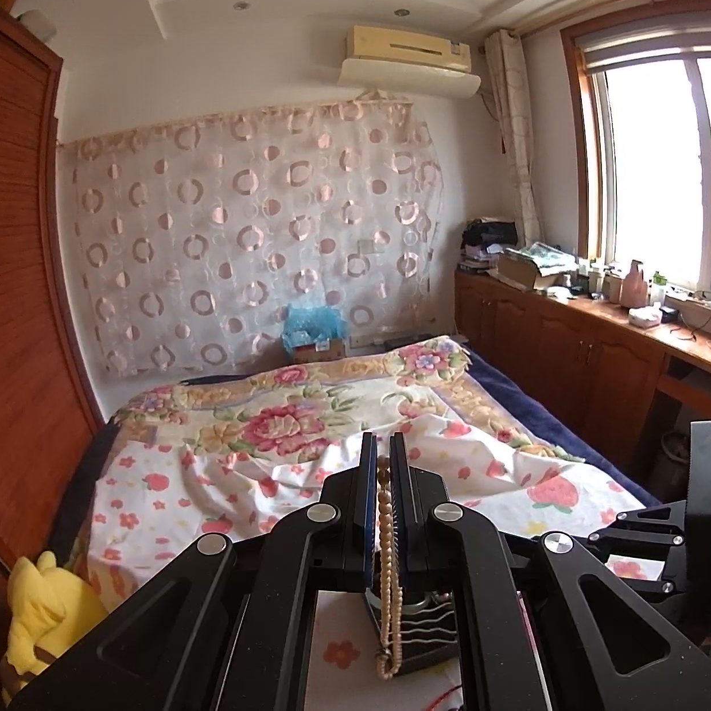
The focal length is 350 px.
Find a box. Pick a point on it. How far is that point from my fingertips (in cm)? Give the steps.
Where the fingertips would meet: pixel (382, 447), depth ≈ 13.1 cm
Box: pixel (331, 349), depth ≈ 195.9 cm
Forward = object depth - fingertip depth = 195.9 - 13.1 = 182.8 cm
Right of the fingertips ≈ -29.0 cm
Down from the fingertips ≈ -6.6 cm
Straight-line distance = √(forward² + right² + down²) = √(182.8² + (-29.0)² + (-6.6)²) = 185.2 cm
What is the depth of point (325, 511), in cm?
7.8
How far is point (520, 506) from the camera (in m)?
0.43
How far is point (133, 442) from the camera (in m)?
0.90
